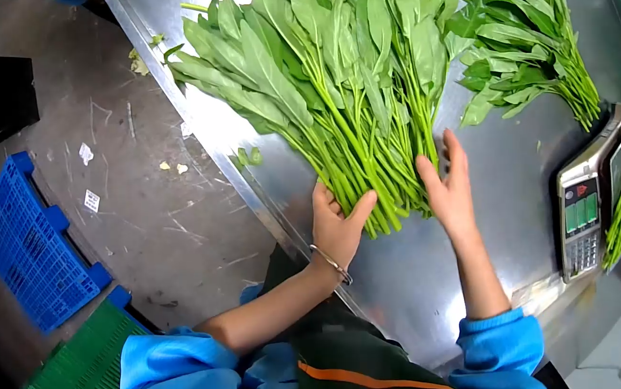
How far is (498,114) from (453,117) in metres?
0.099

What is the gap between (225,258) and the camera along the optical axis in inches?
53.93

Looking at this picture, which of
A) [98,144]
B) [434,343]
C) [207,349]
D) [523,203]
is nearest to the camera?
[207,349]

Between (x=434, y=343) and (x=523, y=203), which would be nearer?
(x=523, y=203)

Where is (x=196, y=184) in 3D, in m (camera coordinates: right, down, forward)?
(-0.505, -0.035, 1.235)

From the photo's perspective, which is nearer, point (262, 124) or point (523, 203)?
point (262, 124)

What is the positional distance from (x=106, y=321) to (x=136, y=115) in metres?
1.142

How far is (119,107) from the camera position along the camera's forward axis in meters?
1.110

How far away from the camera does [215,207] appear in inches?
50.03

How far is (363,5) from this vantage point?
311 mm

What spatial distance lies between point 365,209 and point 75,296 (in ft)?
6.405

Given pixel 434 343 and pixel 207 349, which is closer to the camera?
pixel 207 349

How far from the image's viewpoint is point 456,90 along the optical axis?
40.5cm

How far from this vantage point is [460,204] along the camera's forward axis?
32.6 centimetres

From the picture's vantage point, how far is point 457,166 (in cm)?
33.9

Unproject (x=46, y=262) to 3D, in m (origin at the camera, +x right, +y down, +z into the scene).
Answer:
(-1.627, 0.517, 1.257)

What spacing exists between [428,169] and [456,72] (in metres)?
0.185

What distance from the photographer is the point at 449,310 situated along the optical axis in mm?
542

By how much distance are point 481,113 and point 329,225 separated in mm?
313

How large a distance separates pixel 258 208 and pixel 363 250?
0.187 m

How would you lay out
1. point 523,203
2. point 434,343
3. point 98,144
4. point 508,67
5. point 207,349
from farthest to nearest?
point 98,144
point 434,343
point 523,203
point 508,67
point 207,349

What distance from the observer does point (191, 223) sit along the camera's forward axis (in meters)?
1.304

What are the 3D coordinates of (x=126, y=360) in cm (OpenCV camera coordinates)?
(-16.5, 16.6, 20.5)
